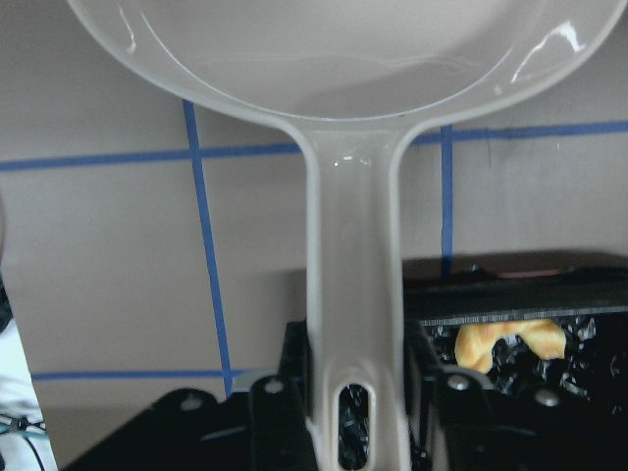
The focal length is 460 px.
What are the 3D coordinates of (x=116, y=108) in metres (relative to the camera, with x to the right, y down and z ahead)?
(-0.195, -0.120, 0.435)

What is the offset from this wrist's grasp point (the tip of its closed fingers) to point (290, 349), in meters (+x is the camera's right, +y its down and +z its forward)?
(-0.020, -0.005, -0.026)

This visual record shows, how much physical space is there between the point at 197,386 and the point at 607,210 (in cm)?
45.7

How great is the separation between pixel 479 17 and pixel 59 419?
0.601 metres

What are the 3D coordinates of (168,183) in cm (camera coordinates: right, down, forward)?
(-15.1, -5.0, 45.2)

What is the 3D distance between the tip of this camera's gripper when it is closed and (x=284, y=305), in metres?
0.325

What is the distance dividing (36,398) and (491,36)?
1.992 ft

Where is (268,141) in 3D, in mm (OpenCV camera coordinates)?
(-51, -87, 432)

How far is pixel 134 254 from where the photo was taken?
1.561 ft

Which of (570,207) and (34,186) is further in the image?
(34,186)

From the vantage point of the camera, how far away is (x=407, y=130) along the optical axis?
0.499 feet

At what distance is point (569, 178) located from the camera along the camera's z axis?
41.9cm

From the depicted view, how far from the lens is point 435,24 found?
0.688ft

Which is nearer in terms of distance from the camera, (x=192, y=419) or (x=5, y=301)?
(x=192, y=419)

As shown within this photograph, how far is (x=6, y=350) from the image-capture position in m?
0.542

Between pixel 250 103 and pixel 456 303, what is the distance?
0.903ft

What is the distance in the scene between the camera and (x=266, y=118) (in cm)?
15.9

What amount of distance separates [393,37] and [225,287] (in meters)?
0.333

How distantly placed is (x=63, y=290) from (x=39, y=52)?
24.1 cm

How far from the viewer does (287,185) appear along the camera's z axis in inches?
17.44

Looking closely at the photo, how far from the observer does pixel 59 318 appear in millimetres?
505

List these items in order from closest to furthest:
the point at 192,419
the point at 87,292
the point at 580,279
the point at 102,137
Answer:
the point at 192,419 → the point at 580,279 → the point at 102,137 → the point at 87,292

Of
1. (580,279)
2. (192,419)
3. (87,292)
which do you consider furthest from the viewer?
(87,292)

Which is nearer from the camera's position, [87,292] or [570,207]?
[570,207]

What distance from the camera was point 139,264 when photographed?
1.570 feet

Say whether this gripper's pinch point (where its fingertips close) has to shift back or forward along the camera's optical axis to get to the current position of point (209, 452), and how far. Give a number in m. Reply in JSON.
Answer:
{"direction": "back", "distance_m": 0.059}

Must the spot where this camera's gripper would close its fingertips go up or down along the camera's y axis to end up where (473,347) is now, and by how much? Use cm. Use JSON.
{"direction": "down", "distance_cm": 7.0}
